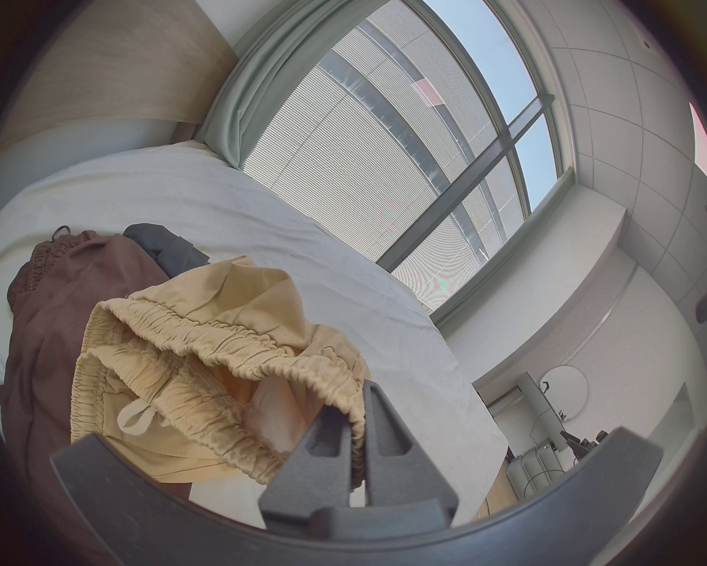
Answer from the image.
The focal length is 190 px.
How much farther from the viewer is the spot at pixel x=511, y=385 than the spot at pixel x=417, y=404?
Something like 124.9 centimeters.
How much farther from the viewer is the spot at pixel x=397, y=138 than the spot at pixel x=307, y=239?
Something like 23.8 centimeters.
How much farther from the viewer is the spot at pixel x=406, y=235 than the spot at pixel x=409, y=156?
Something like 39.1 centimeters.
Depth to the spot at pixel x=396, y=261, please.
Around 154.1 centimeters.
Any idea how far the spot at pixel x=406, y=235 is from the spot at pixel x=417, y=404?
~132.5 centimeters
